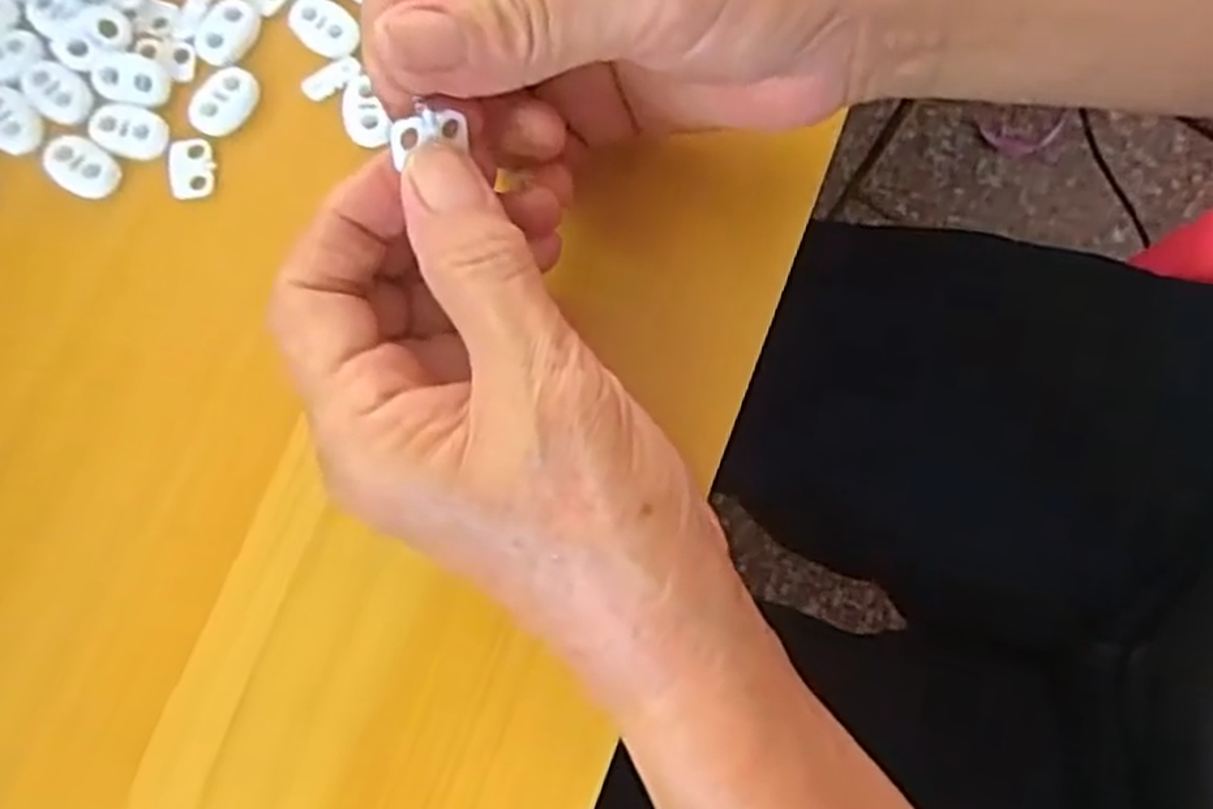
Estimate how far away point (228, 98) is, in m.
0.28
